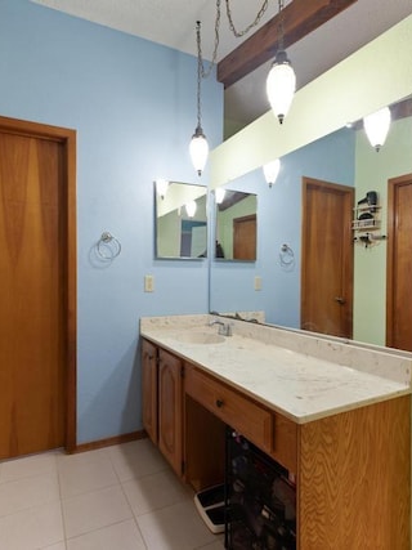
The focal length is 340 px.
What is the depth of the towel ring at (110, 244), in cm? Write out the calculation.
Edge pixels: (108, 231), (108, 260)
Physical size ≈ 20.0 cm
Apparent size = 260 - 231 = 29 px
Distance from the camera = focal length × physical size / apparent size = 340 × 20.0 / 29 = 234.5 cm
